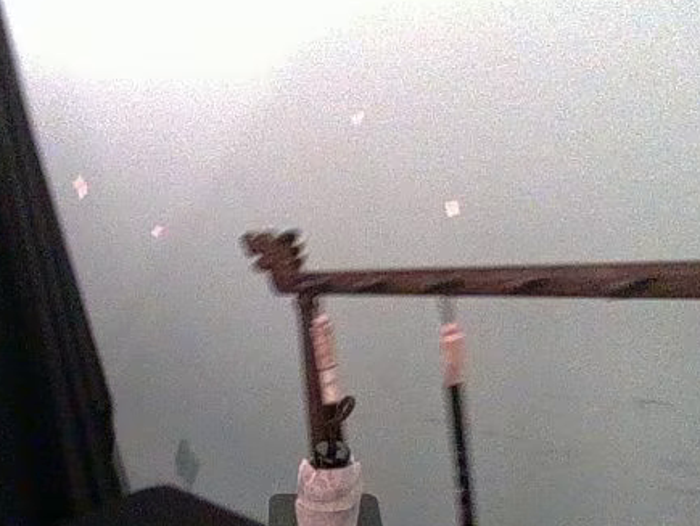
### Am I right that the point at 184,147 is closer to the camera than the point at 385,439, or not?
No

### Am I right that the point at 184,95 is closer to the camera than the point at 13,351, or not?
Yes

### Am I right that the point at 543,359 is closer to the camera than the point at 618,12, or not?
No

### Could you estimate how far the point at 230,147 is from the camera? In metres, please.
~0.662 meters

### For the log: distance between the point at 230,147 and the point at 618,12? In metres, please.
~0.386 meters

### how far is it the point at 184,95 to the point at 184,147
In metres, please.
~0.056 meters

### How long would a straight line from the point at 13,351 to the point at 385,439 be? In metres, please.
~0.652 meters

